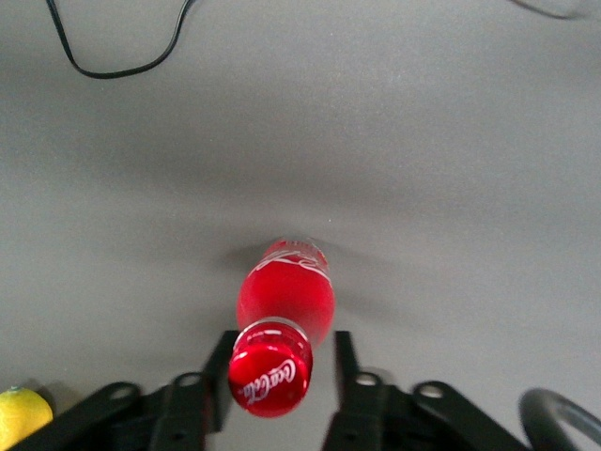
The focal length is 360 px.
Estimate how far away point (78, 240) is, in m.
0.294
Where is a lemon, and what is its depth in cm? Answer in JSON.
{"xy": [25, 411], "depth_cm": 27.7}
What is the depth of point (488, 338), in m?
0.299
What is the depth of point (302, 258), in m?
0.197
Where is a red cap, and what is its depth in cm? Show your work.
Position in the image: (272, 359)
Opposite edges: (259, 415), (282, 322)
Span in pixels = sqrt((282 - 259)**2 + (415 - 322)**2) = 96 px
Real span ~ 2.9 cm
Depth = focal length * real span / span in pixels = 360 * 2.9 / 96 = 10.9 cm
